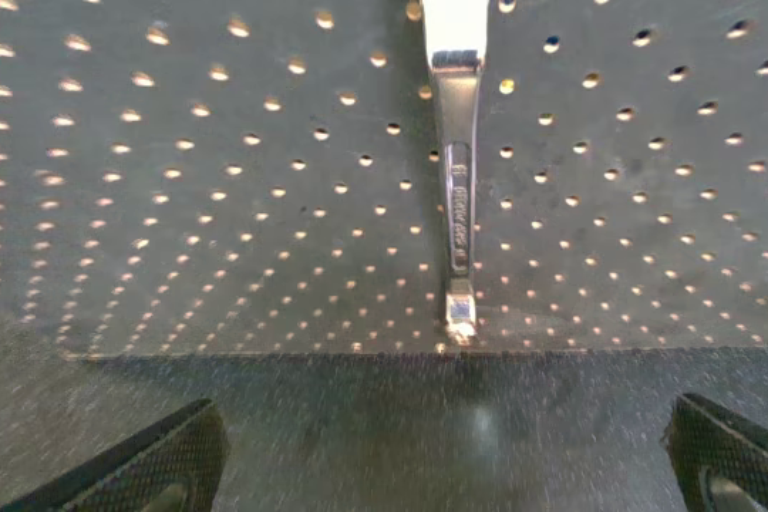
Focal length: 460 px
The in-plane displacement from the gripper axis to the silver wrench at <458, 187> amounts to 0.2 centimeters right and 2.3 centimeters up.
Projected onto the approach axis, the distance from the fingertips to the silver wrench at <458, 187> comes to 9.1 centimeters.
